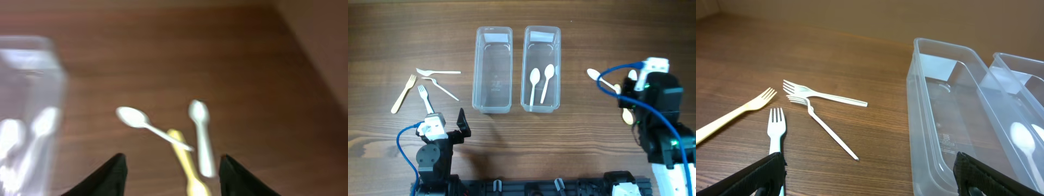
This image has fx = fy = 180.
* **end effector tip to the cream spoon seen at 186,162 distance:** 27.5cm
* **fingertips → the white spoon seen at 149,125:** 29.0cm
